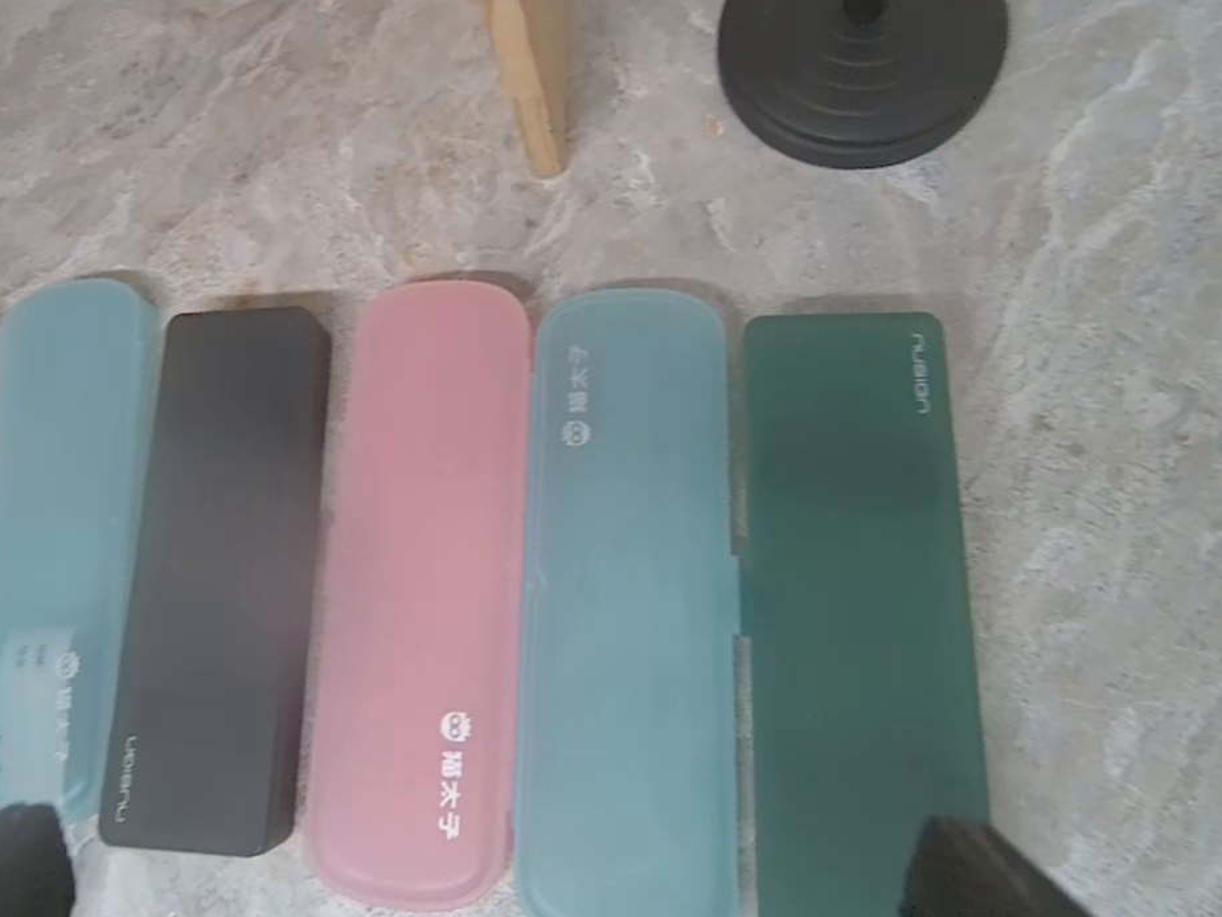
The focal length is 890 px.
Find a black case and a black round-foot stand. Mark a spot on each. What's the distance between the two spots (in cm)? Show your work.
Black case: at (225, 568), depth ≈ 35.9 cm
Black round-foot stand: at (852, 93), depth ≈ 36.0 cm
Offset across the image ≈ 31.0 cm
Depth offset = 36.0 − 35.9 = 0.1 cm
Total distance = √(offset across the image² + depth offset²) = √(31.0² + 0.1²) = 31.0 cm
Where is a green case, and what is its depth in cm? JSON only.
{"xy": [869, 761], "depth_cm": 28.6}
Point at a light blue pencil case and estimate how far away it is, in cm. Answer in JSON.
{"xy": [76, 369], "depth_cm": 41.6}
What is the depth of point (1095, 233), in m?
0.338
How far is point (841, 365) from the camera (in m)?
0.323
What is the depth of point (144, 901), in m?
0.346
